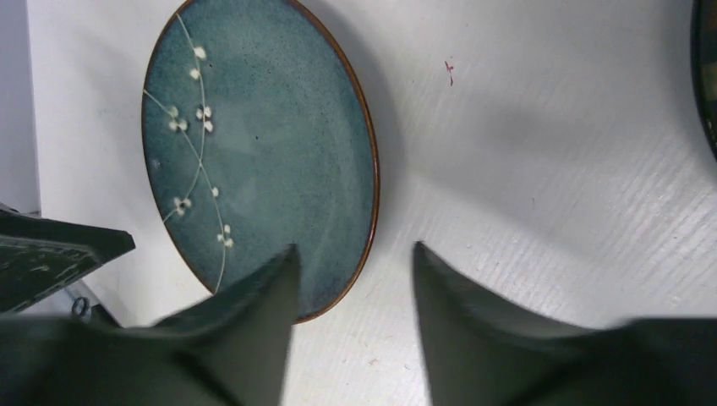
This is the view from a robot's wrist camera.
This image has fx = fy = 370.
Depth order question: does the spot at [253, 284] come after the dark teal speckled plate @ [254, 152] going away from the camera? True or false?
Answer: false
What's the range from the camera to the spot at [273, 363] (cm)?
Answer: 7.0 cm
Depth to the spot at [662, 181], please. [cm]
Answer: 13.2 cm
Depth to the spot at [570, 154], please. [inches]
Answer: 5.8 in
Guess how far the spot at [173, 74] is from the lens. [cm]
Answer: 25.9 cm
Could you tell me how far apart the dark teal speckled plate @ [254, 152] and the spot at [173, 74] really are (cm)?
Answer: 8.8 cm
